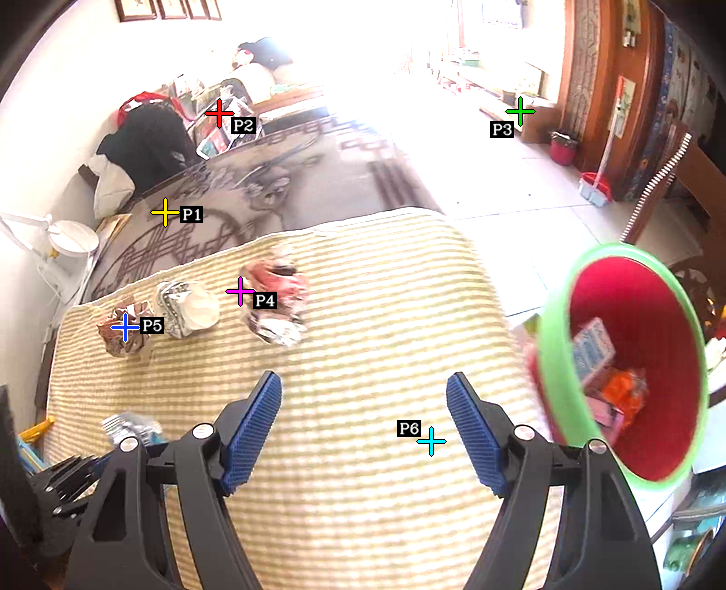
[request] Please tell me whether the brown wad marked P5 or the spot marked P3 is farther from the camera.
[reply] spot marked P3
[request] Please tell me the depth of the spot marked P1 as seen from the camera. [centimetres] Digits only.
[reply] 44.8
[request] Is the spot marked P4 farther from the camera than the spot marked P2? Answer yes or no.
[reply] No.
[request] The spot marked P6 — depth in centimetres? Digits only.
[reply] 18.6
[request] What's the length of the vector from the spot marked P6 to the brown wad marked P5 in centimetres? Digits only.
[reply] 33.3
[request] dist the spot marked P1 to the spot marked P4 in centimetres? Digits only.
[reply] 35.9
